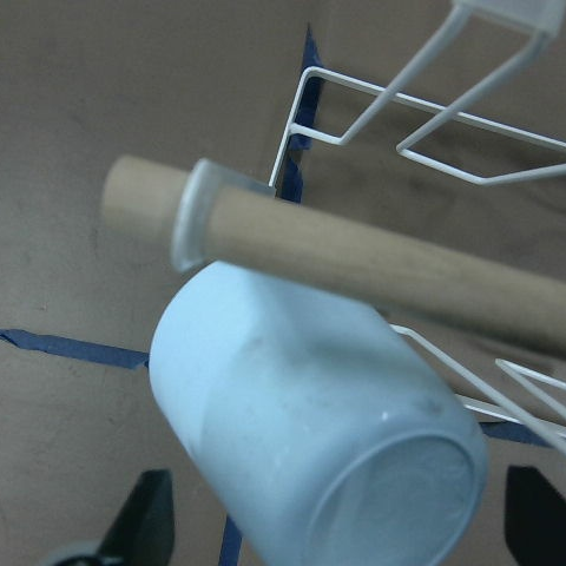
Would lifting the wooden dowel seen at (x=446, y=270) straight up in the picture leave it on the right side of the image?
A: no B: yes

B

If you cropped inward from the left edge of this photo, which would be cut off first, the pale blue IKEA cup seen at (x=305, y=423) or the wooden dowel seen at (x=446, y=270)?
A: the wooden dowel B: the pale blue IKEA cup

B

